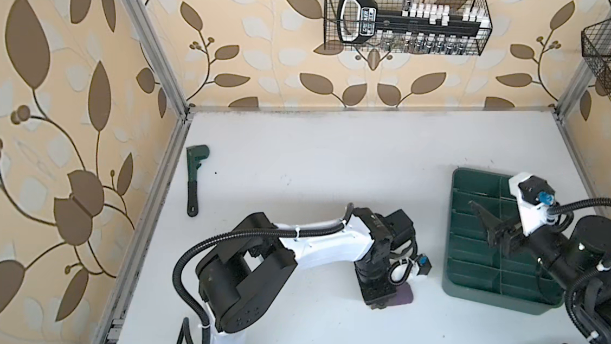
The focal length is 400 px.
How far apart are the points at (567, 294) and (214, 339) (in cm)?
49.3
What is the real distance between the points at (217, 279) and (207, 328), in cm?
8.8
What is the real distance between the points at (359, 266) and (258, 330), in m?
0.337
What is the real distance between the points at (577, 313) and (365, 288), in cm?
37.0
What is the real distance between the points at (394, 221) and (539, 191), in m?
0.269
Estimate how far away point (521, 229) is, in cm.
59.6
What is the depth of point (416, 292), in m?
0.868
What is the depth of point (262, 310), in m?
0.502
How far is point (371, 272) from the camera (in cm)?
73.9
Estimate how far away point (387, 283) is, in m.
0.757
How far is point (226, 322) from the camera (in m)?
0.474
